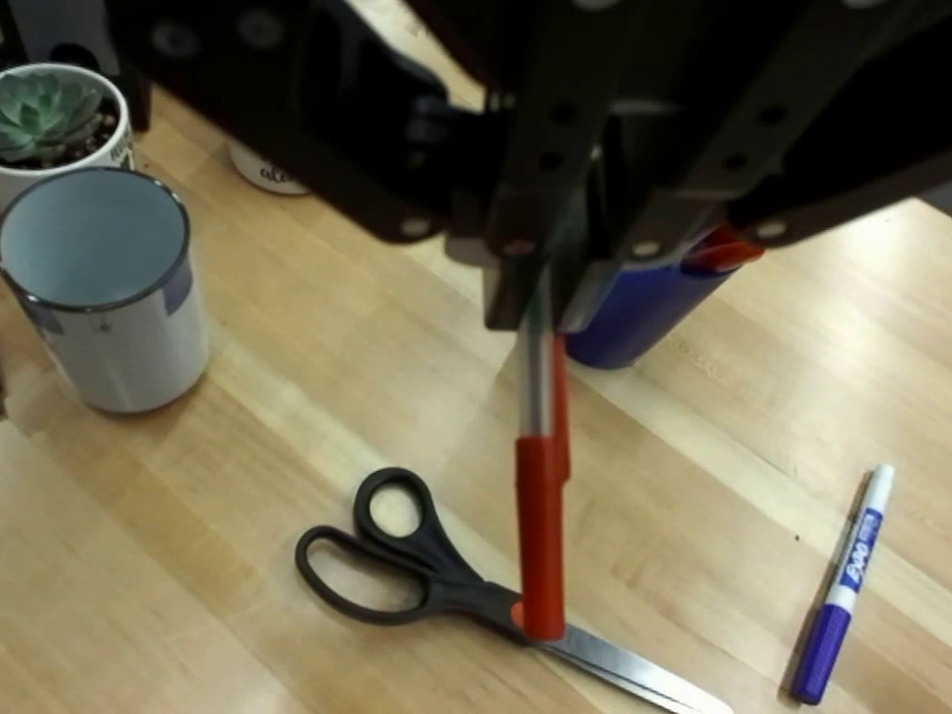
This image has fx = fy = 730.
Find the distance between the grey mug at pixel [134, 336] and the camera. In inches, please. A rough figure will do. 12 inches.
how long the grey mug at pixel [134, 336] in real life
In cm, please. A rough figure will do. 12 centimetres.
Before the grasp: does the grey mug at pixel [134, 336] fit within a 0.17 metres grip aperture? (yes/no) Yes.
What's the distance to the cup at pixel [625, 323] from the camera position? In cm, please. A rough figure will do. 38 centimetres.
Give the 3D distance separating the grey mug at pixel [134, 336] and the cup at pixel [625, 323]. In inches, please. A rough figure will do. 10 inches.
